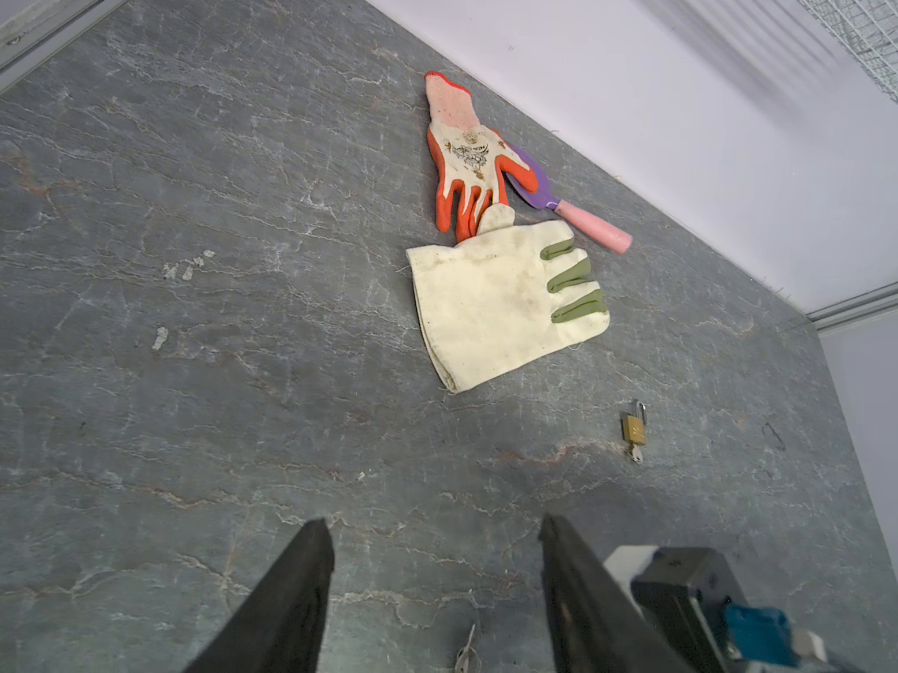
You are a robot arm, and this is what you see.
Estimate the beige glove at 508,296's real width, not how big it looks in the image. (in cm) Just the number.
12.8

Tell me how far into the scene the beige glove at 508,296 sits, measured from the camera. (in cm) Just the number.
40.3

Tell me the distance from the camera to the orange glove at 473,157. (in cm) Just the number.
44.3

